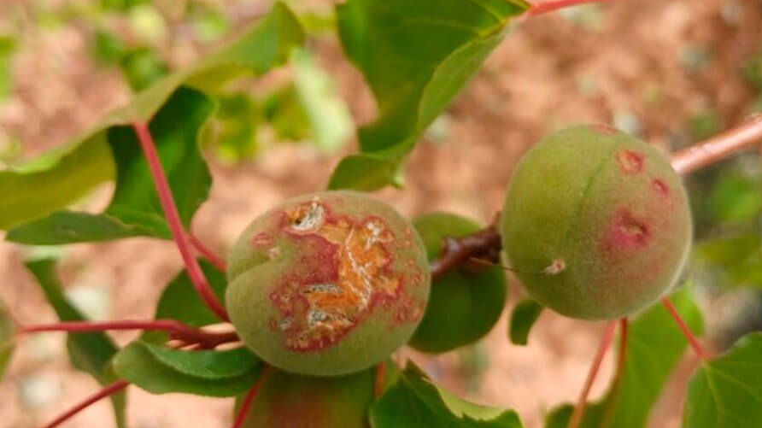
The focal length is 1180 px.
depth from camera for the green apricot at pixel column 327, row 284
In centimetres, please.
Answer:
17.5 centimetres
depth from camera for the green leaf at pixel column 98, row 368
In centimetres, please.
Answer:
20.8 centimetres
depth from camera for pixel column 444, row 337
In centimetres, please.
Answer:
20.6 centimetres
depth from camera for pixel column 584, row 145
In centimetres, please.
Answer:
18.5 centimetres
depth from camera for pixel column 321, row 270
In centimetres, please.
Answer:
17.5 centimetres
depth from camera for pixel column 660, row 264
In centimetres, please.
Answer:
18.3 centimetres
